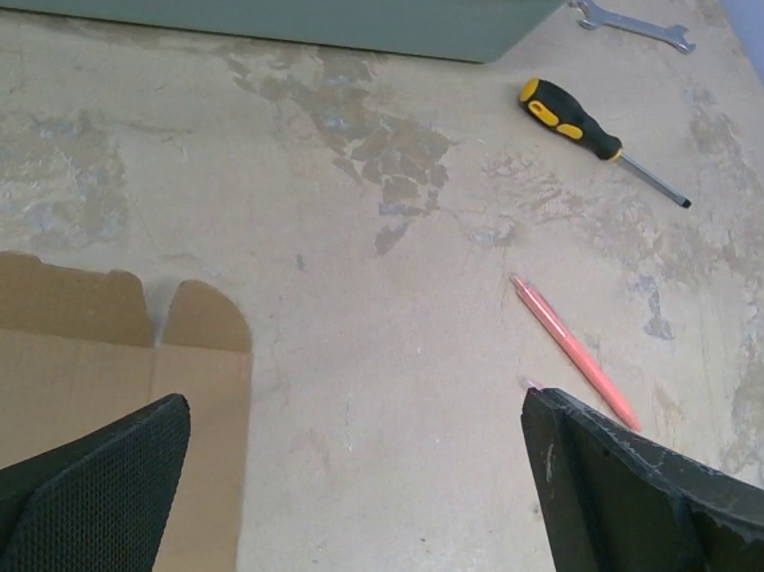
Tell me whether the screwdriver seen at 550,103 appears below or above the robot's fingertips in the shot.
above

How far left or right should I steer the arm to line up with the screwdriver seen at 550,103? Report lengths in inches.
5.2 inches to the right

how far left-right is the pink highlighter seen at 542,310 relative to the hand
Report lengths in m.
0.113 meters to the right

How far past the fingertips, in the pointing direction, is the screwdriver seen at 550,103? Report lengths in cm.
33.9 centimeters

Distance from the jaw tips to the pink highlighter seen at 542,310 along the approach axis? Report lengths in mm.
189 millimeters

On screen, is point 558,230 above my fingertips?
yes

